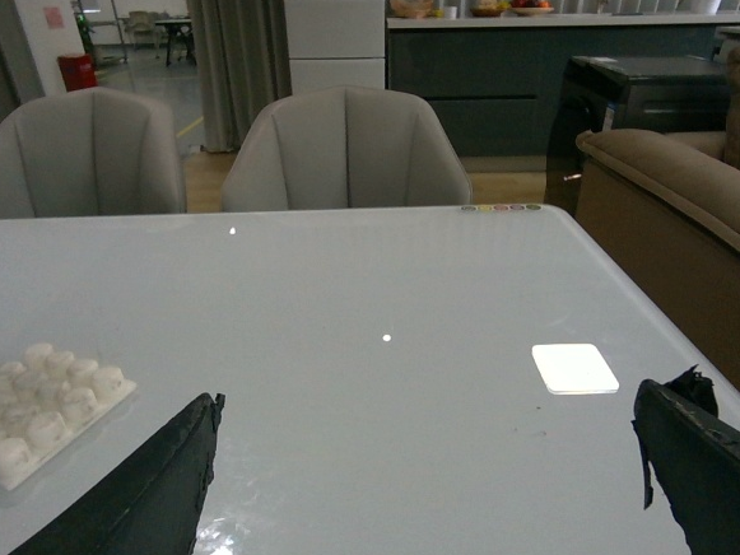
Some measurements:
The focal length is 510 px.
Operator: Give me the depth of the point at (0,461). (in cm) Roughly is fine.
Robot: approx. 38 centimeters
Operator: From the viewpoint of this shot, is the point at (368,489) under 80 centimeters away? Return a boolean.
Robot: true
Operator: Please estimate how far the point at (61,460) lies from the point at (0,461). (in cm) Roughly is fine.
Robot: approx. 4 centimeters
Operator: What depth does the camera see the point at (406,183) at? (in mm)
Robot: approx. 1016 millimeters
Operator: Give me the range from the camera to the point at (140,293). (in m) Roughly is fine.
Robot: approx. 0.66 meters
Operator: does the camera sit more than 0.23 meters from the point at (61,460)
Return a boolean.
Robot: true
